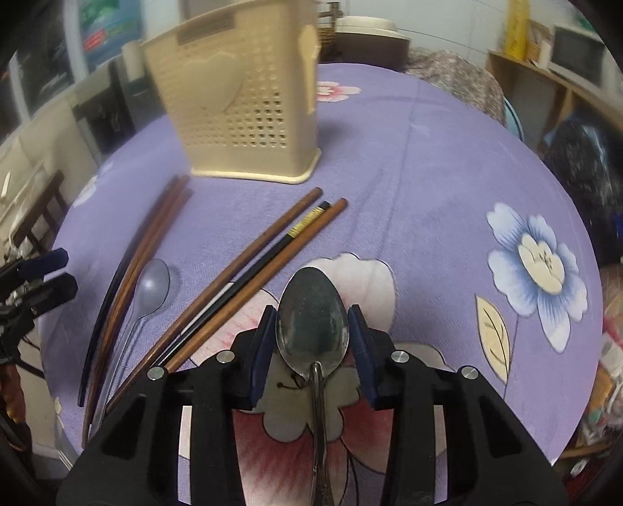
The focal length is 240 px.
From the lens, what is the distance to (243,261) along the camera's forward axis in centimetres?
15.1

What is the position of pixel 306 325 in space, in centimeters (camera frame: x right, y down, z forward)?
(-0.3, 3.6, 11.0)

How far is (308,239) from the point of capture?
160 mm

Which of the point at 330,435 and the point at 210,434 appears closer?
the point at 210,434

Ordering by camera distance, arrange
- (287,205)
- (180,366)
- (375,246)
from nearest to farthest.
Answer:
(180,366) → (375,246) → (287,205)

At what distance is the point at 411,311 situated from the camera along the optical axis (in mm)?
127

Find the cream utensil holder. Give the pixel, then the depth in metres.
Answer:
(241, 97), 0.143 metres

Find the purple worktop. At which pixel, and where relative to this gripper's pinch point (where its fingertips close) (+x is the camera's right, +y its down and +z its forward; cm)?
(428, 195), offset (9.9, -8.5, 5.5)

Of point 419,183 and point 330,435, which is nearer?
point 330,435

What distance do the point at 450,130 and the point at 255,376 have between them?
1.172 feet

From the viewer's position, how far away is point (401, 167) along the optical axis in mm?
209

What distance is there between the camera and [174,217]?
18.4cm

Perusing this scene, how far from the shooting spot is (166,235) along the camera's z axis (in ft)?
0.57

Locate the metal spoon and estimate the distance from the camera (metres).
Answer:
(312, 331), 0.109 metres

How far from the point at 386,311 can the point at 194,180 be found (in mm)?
213

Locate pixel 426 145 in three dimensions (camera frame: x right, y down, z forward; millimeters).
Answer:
(132, -123, 236)

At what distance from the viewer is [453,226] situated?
0.535ft

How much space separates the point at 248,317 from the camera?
0.13 meters

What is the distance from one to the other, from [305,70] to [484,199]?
0.629 feet

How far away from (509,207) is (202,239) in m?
0.28
